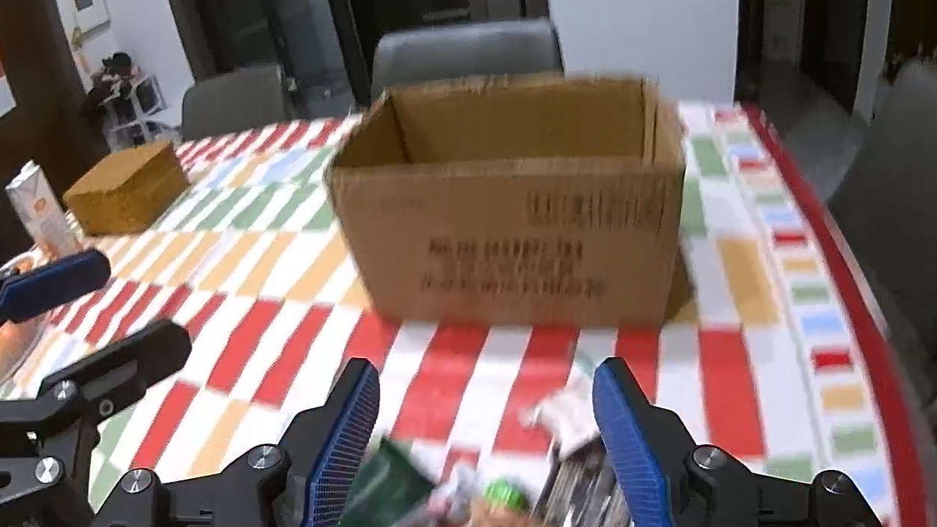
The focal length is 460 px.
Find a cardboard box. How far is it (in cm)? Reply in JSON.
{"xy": [523, 201], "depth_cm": 27.6}
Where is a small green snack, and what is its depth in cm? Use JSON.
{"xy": [389, 486], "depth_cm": 25.2}
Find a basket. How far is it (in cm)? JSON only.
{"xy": [131, 187], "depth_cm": 57.6}
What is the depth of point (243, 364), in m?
0.368
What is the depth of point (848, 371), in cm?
26.6
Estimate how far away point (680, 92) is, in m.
1.359
